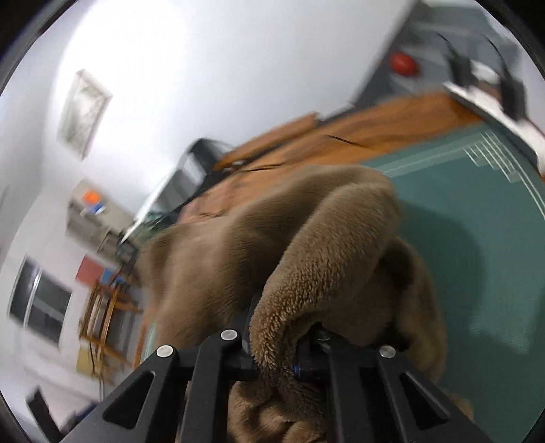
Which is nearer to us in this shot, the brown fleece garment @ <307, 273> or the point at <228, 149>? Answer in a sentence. Comparing the brown fleece garment @ <307, 273> with the point at <228, 149>, the nearer to the camera is the brown fleece garment @ <307, 273>.
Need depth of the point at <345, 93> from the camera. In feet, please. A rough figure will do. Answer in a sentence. Judging by eye, the point at <345, 93> is 4 ft from the camera.
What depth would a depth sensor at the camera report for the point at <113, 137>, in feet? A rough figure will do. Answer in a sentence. The picture puts the point at <113, 137> at a depth of 5 ft.
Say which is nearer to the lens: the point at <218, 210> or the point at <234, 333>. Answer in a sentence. The point at <218, 210> and the point at <234, 333> differ in depth, and the closer of them is the point at <234, 333>.
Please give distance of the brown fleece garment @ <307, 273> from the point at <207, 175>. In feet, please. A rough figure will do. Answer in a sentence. Between the brown fleece garment @ <307, 273> and the point at <207, 175>, the distance is 6 ft.
